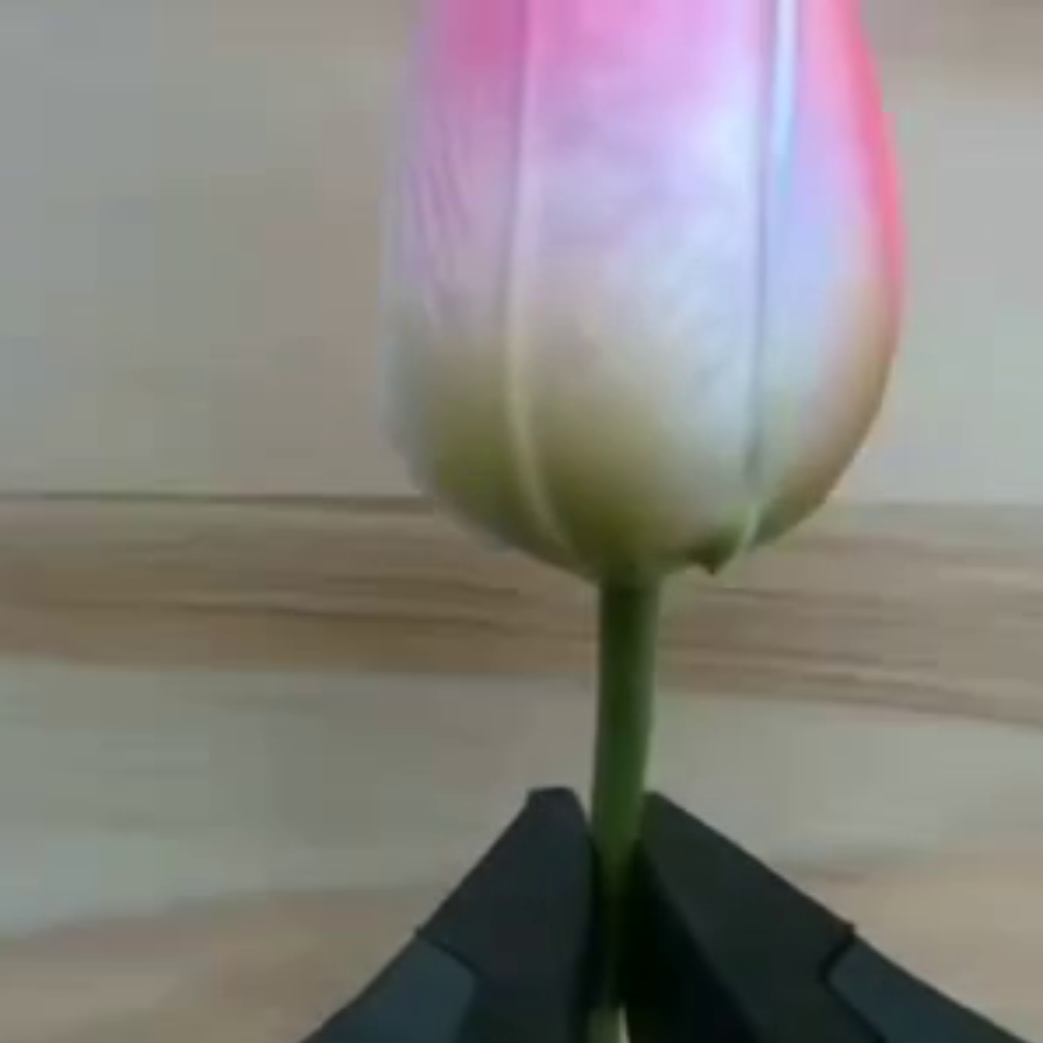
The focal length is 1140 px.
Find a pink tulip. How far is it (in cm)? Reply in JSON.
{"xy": [642, 215], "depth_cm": 7.5}
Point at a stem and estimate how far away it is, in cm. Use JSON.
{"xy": [624, 596], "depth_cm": 9.0}
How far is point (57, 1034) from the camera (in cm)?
12.8
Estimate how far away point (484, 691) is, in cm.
12.5
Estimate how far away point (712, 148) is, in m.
0.075
